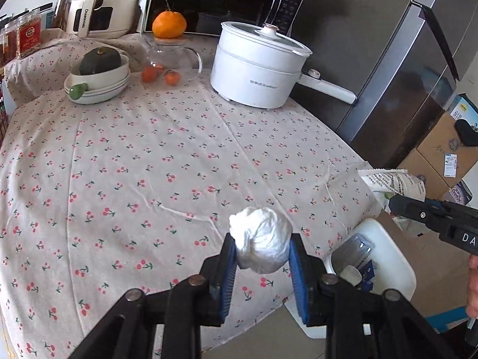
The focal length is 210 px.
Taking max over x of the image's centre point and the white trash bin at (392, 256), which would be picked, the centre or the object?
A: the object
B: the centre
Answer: A
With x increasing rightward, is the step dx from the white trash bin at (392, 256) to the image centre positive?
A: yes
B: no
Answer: B
